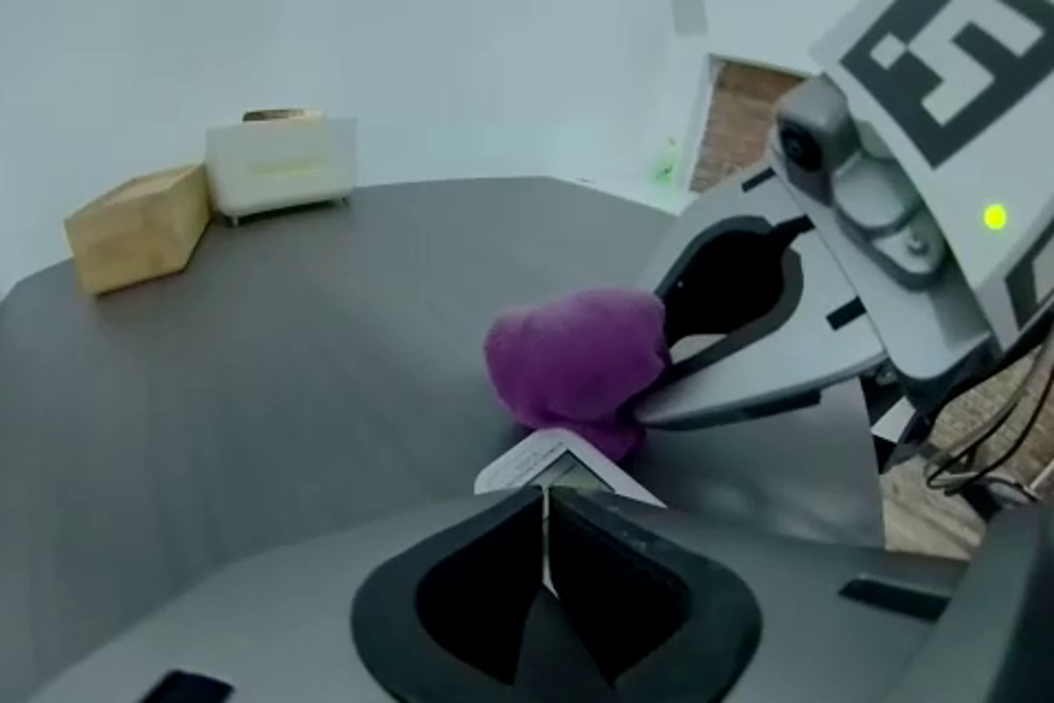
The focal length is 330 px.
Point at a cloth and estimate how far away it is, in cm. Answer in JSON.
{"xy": [576, 361], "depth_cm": 11.2}
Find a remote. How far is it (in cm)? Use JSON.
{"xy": [572, 466], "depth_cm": 12.7}
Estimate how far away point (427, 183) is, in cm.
64.0
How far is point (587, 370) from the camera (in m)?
0.111
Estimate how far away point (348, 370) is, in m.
0.175
